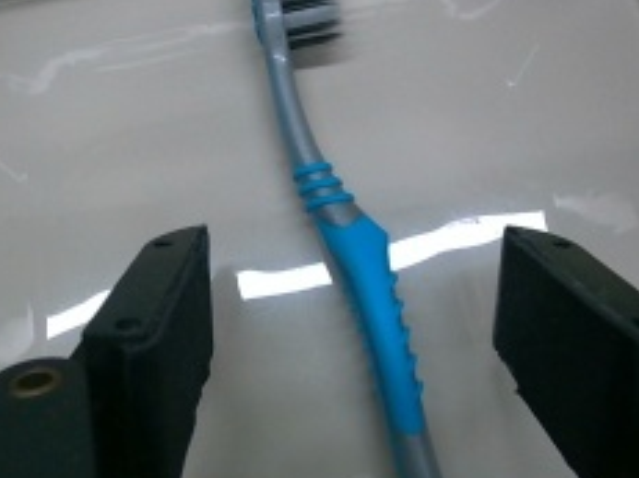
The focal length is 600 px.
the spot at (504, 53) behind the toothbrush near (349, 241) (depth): 2 cm
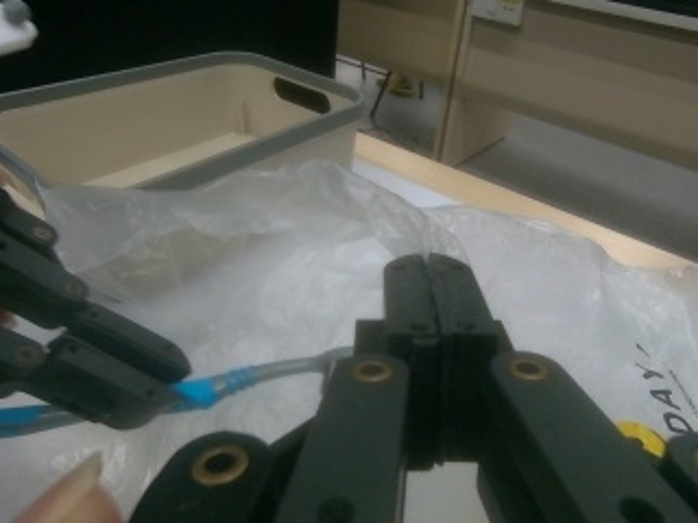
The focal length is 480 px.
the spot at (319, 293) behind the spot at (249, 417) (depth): 8 cm
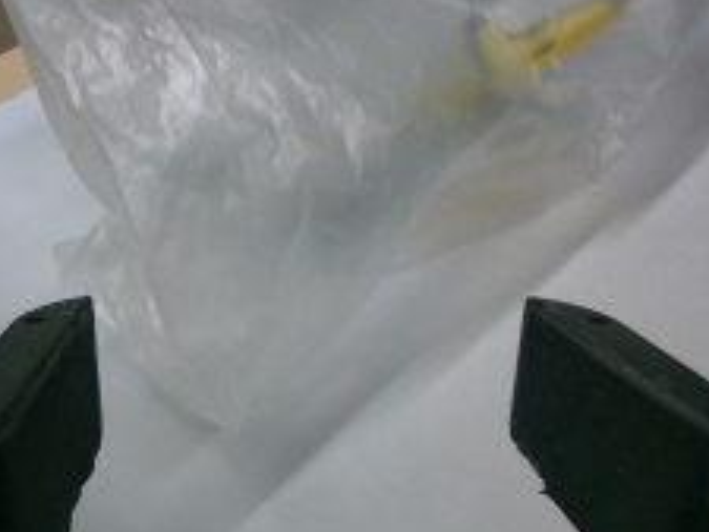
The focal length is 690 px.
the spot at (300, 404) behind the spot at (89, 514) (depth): 3 cm
